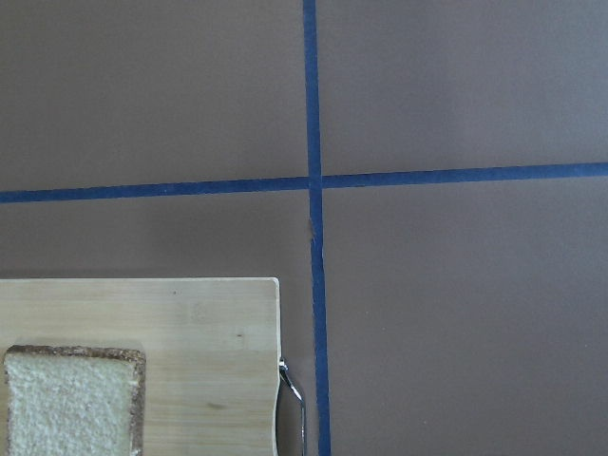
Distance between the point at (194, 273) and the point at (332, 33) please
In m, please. 0.224 m
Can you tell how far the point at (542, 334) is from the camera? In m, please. 0.339 m
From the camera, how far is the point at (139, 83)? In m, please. 0.365 m
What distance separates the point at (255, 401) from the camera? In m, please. 0.342 m
